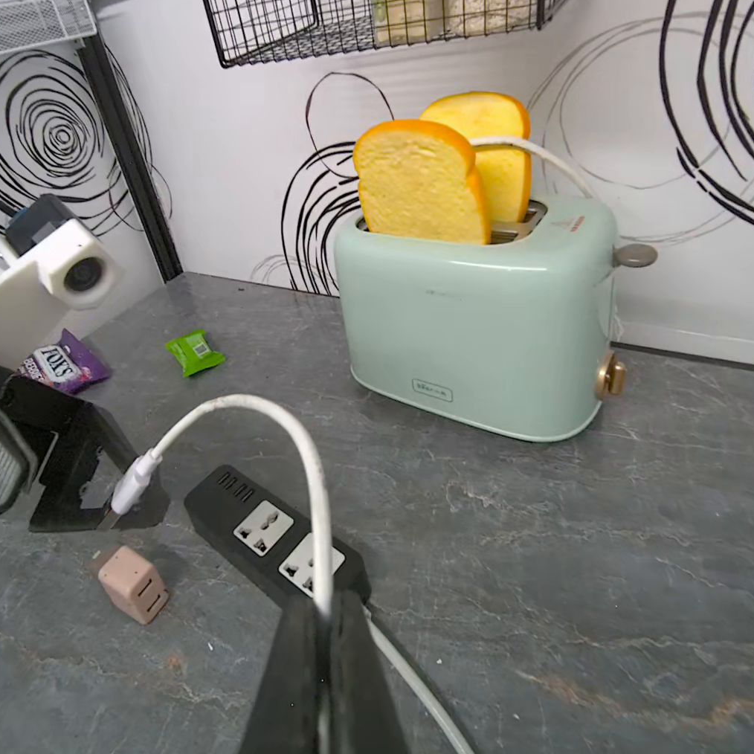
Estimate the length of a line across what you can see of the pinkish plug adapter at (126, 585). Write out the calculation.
Real size ≈ 3.6 cm
Edges: (111, 601), (150, 562)
Apparent size = √((150 − 111)² + (601 − 562)²) = 55 px
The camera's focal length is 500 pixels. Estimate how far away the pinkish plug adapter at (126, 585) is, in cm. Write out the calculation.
Distance = focal length × real size / apparent size = 500 × 3.6 / 55 = 32.7 cm
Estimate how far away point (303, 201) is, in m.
0.690
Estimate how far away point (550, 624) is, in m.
0.306
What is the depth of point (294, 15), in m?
0.510
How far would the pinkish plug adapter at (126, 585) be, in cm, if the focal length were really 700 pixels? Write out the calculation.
Distance = focal length × real size / apparent size = 700 × 3.6 / 55 = 45.8 cm
